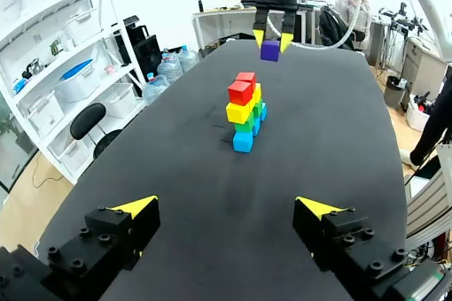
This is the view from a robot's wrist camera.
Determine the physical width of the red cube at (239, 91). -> 0.043 m.
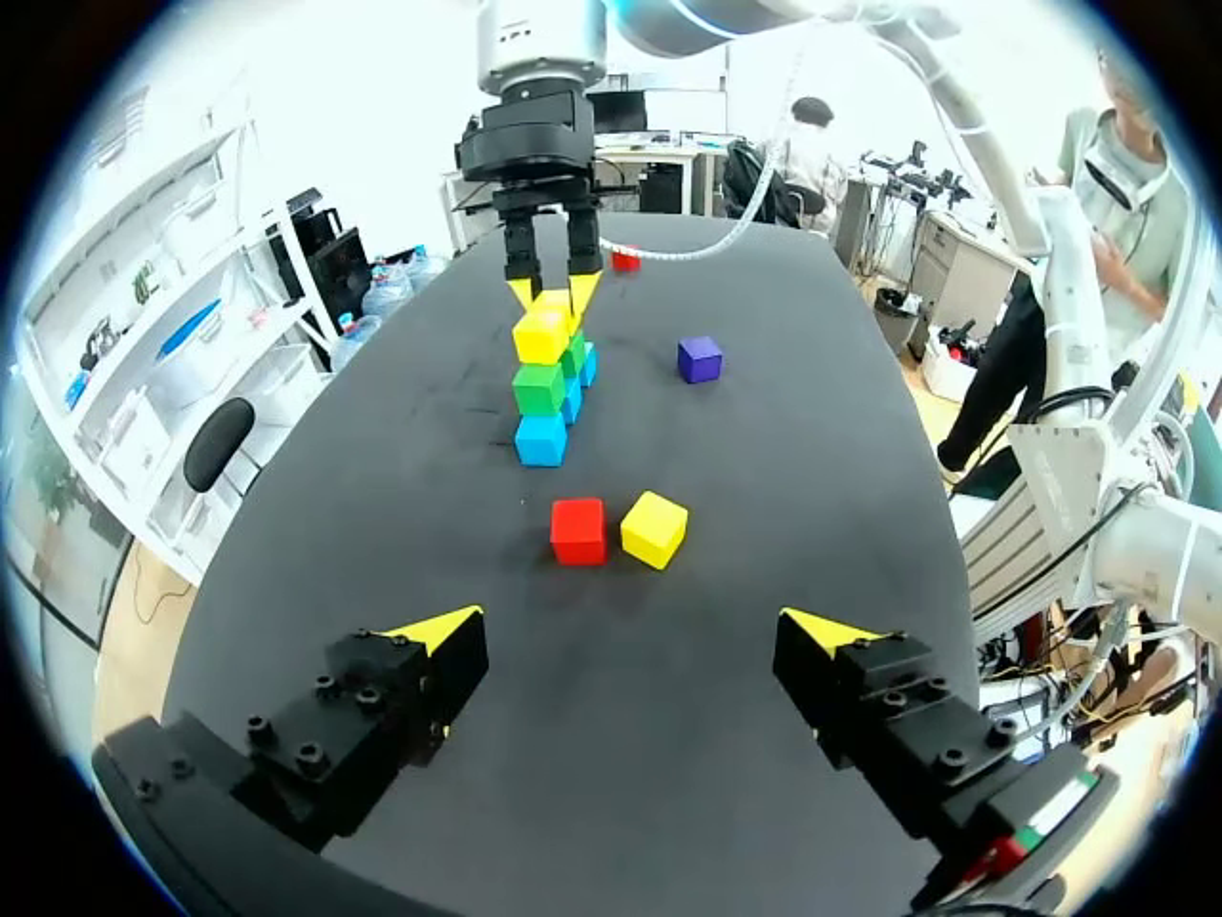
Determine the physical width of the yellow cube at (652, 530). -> 0.037 m.
